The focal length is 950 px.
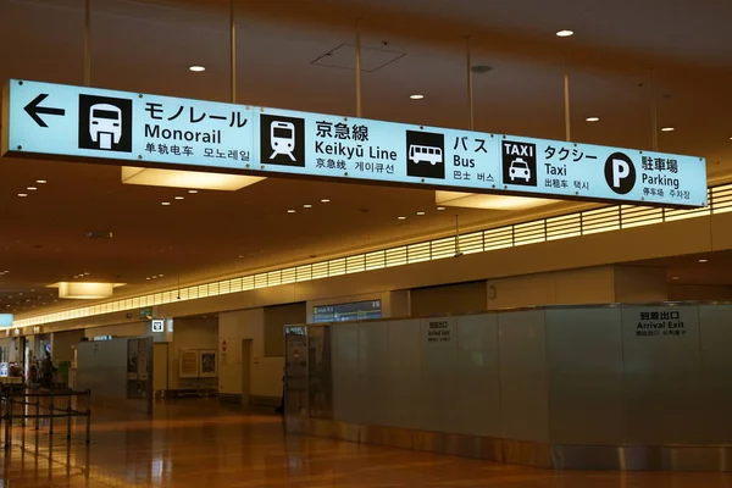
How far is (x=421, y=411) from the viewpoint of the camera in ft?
51.0

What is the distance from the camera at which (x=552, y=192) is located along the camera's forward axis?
29.6ft

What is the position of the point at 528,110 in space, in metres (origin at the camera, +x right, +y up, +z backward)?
(2.10, 1.73, -12.23)

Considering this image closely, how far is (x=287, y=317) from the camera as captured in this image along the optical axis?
3170 cm

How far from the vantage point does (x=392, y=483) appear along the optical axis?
445 inches

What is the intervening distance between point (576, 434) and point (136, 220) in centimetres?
1163

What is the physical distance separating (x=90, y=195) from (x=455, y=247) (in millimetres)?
9565

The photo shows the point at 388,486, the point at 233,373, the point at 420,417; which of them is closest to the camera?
the point at 388,486

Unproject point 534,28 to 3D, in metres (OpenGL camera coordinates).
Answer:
(1.60, 2.04, -8.98)

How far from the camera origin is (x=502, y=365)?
45.8 feet

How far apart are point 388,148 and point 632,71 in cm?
365

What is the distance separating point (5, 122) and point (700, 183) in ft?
22.6

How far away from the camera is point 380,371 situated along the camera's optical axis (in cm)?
1692

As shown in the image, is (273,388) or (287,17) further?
(273,388)

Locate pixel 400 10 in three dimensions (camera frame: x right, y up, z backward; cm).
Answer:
(31, 209, -846)

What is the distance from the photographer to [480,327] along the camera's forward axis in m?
14.5

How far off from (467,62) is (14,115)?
15.4 feet

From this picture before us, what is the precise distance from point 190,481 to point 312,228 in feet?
37.6

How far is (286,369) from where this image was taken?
20.3 metres

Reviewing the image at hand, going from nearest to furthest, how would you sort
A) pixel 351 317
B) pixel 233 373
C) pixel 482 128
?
1. pixel 482 128
2. pixel 351 317
3. pixel 233 373

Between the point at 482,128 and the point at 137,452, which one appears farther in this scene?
the point at 137,452

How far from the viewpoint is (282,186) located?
16734 millimetres
